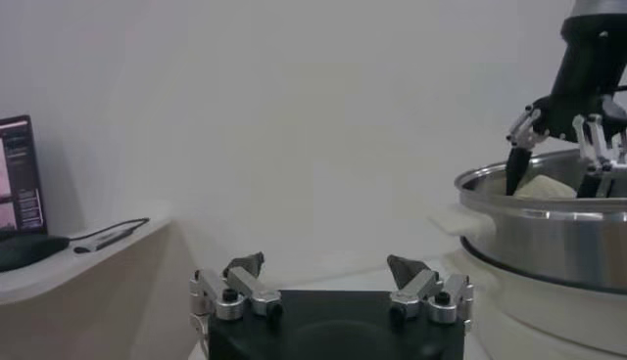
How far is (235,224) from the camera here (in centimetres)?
70.8

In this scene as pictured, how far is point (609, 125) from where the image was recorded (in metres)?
0.291

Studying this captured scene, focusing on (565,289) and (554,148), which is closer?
(565,289)

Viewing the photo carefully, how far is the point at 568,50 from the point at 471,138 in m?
0.365

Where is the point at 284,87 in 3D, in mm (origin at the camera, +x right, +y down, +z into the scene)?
(-63, -194, 667)

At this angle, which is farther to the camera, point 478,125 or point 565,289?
point 478,125

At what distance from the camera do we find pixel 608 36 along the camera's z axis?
0.285m

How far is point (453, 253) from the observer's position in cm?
40.3

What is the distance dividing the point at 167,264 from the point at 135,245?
0.082 meters

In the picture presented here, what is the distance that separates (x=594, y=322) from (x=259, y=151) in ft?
1.891

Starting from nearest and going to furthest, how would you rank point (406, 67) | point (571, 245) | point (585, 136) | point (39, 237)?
1. point (571, 245)
2. point (585, 136)
3. point (39, 237)
4. point (406, 67)

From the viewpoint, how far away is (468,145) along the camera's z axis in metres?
0.669

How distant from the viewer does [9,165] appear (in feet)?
2.131

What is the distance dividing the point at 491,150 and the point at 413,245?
256 mm

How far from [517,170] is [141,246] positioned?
735 mm

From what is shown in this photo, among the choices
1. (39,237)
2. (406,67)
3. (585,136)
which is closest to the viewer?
(585,136)

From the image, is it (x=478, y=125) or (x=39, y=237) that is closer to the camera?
(x=39, y=237)

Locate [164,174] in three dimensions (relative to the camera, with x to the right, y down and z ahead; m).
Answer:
(-0.329, -0.014, 0.699)

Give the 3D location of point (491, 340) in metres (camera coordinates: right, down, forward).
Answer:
(0.207, 0.187, 0.374)

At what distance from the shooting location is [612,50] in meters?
0.288

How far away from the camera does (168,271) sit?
2.393 feet

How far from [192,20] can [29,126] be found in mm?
399

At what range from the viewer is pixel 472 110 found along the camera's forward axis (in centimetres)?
65.9
